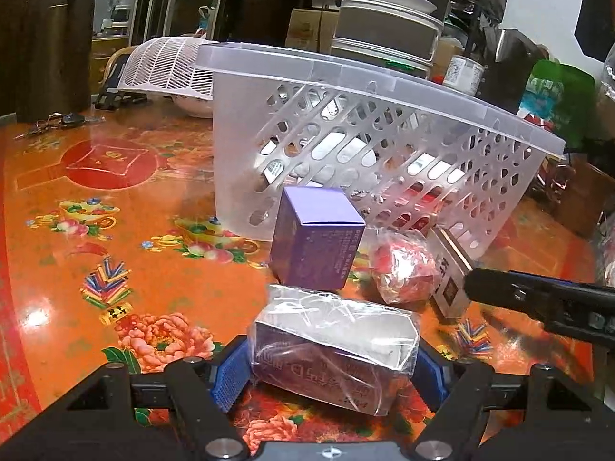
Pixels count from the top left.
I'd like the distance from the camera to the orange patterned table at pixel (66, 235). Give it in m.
0.210 m
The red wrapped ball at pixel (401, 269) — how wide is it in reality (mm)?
41 mm
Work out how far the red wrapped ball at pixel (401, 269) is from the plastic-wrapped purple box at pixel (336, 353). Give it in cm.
9.9 cm
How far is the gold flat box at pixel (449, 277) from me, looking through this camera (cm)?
21.3 cm
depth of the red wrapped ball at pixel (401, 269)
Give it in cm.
20.9 cm
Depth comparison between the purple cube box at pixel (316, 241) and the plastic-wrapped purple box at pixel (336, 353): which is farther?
the purple cube box
